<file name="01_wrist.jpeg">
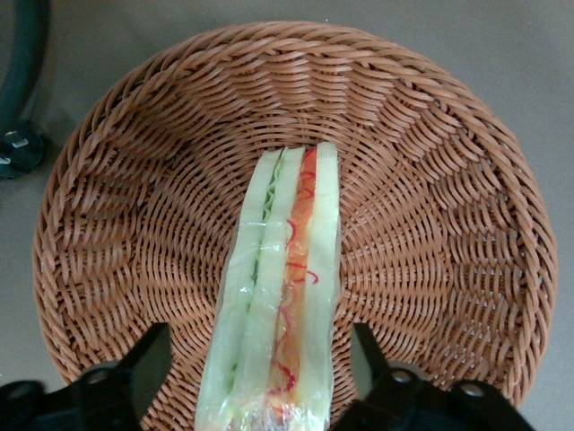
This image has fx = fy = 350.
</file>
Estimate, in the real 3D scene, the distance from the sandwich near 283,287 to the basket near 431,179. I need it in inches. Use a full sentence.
The basket near 431,179 lies at a distance from the sandwich near 283,287 of about 4.9 inches.
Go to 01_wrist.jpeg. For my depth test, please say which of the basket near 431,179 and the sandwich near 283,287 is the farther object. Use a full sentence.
Between the sandwich near 283,287 and the basket near 431,179, the one that lies farther from the camera is the basket.
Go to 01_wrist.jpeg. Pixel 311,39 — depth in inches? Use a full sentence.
Relative to the camera, pixel 311,39 sits at a depth of 6.8 inches.
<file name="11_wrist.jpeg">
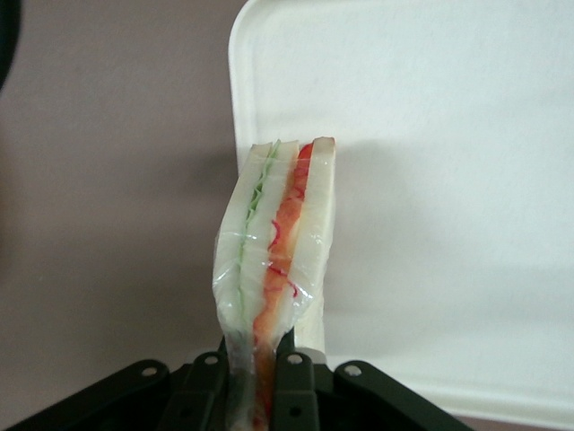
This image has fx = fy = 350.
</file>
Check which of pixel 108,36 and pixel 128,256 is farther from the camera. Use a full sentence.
Looking at pixel 108,36 and pixel 128,256, the one further back is pixel 128,256.
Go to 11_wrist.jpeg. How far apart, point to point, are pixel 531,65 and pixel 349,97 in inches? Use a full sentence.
The distance separating pixel 531,65 and pixel 349,97 is roughly 3.6 inches.
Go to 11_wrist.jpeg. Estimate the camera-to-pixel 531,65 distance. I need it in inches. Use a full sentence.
Pixel 531,65 appears at a camera distance of 7.0 inches.
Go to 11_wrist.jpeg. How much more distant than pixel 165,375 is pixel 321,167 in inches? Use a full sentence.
With pixel 165,375 set to zero depth, pixel 321,167 sits at 2.8 inches.
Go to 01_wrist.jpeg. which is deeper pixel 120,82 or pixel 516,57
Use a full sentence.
Given pixel 120,82 and pixel 516,57, the farther one from the lens is pixel 516,57.
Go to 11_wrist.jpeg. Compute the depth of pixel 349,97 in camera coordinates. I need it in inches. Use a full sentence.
The estimated depth of pixel 349,97 from the camera is 7.9 inches.
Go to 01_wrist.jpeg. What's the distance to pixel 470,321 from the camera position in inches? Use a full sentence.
Along the camera's viewing axis, pixel 470,321 is 8.5 inches out.
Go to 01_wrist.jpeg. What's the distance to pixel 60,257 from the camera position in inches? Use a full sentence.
Looking through the camera, pixel 60,257 is about 8.0 inches away.
